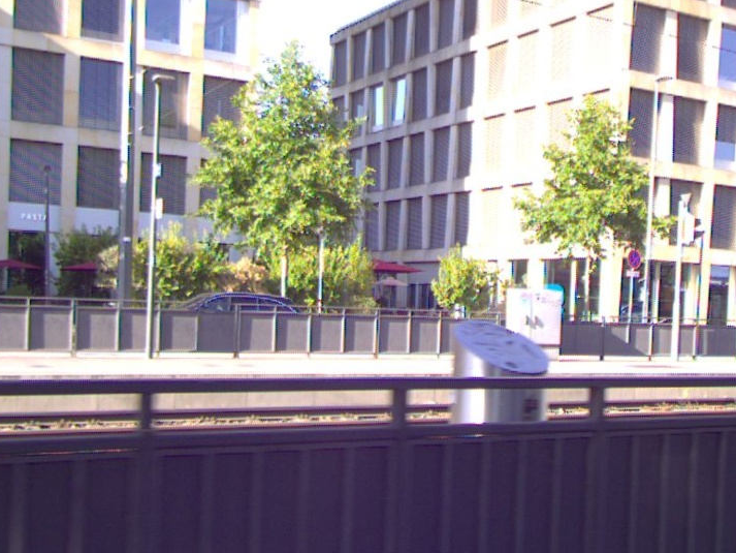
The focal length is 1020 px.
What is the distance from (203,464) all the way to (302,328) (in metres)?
13.1

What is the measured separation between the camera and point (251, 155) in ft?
101

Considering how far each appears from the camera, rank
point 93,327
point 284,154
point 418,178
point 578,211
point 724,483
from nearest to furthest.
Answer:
point 724,483 < point 93,327 < point 284,154 < point 578,211 < point 418,178

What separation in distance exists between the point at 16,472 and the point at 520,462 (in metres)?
3.58

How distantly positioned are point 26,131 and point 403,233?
81.5ft

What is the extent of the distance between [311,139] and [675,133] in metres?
23.9

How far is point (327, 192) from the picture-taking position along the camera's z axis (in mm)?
29969

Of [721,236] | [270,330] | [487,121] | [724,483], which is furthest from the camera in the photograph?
[487,121]

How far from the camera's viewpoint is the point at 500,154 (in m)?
53.2

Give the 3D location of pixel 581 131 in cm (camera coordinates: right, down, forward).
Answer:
(758, -489, 3598)

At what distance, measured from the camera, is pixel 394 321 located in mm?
19994

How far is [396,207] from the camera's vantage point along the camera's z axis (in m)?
62.8

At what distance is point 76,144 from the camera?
45.7 metres

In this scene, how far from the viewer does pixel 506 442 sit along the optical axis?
295cm

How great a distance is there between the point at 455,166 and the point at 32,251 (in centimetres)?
2308

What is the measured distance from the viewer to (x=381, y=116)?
6515 centimetres

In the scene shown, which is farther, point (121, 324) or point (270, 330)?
point (270, 330)

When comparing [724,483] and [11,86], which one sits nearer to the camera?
[724,483]

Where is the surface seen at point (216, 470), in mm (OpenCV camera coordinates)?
(-889, 1099, 5986)

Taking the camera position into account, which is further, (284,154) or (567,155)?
(567,155)

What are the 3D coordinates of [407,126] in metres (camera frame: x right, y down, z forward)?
(2.44, -8.77, 62.74)

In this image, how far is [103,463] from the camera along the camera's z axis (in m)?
5.97

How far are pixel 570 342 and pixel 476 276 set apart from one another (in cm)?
2380
